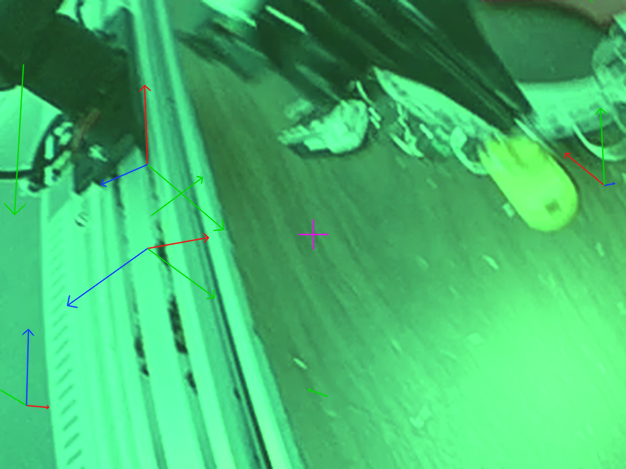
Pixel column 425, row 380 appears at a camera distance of 24 cm.
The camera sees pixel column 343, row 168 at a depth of 31 cm.
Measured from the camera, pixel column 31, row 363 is 42 cm away.
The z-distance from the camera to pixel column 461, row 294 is 24 cm.
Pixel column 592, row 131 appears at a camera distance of 23 cm.
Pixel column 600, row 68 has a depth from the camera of 24 cm.
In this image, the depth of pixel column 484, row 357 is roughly 23 cm.
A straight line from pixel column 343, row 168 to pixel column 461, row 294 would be 9 cm long.
